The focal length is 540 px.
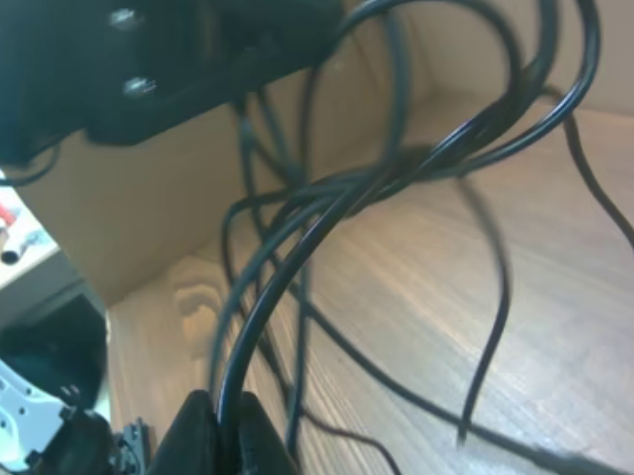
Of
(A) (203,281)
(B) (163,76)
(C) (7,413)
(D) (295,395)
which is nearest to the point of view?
(B) (163,76)

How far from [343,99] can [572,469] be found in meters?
0.769

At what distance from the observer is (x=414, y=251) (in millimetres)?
731

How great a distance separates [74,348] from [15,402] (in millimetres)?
1945

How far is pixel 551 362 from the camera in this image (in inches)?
20.43

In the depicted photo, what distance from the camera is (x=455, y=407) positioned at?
521 millimetres

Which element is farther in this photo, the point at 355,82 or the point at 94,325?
the point at 94,325

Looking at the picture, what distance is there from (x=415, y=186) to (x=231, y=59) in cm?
72.3

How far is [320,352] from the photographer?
655 mm

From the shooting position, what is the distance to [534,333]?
0.549m

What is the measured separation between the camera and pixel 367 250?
781mm

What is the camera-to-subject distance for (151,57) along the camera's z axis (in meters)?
0.153

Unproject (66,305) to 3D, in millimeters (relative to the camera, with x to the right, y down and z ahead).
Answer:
(-1119, 307, 2286)

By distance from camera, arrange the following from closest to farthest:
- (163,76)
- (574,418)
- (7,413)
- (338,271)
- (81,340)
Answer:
(163,76) < (7,413) < (574,418) < (338,271) < (81,340)

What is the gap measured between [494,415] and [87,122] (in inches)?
17.54

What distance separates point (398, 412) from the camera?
0.543 m

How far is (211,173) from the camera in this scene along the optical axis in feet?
3.302

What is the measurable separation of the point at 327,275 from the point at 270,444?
2.312 feet

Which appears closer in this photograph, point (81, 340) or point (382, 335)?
point (382, 335)

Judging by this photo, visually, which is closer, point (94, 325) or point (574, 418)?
point (574, 418)

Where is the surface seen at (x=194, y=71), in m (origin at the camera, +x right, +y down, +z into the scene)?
(-0.037, -0.050, 0.157)

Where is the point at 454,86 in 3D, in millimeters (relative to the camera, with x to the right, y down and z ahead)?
(250, -284, 1058)

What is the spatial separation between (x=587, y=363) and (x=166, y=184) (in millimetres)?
725
